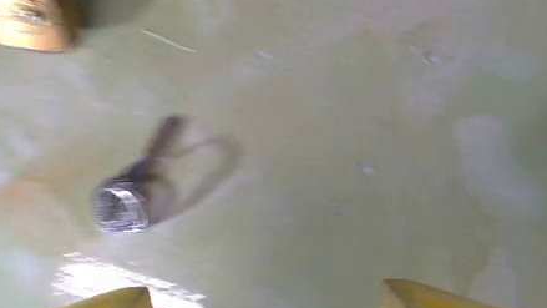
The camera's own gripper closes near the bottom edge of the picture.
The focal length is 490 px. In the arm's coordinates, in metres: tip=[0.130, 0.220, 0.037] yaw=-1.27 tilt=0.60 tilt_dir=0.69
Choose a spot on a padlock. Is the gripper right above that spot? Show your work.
Padlock: pixel (14, 4)
Spot straight below the gripper: (294, 276)
Error right in the picture ≈ -0.068 m
Error up in the picture ≈ 0.070 m
Picture right, in the arm's axes = (cos(yaw), sin(yaw)) = (cos(-1.27), sin(-1.27)) = (0.296, -0.955)
Picture up, in the arm's axes = (-sin(yaw), cos(yaw)) = (0.955, 0.296)
Move = error right × picture right + error up × picture up = -0.068 × (0.296, -0.955) + 0.070 × (0.955, 0.296) = (0.047, 0.086) m
Target = tip + move = (0.130, 0.220) + (0.047, 0.086) = (0.177, 0.306) m
Distance to move = √(0.047² + 0.086²) = 0.098 m
Lined up (within 0.02 m)? 0.098 ≥ 0.02, so no
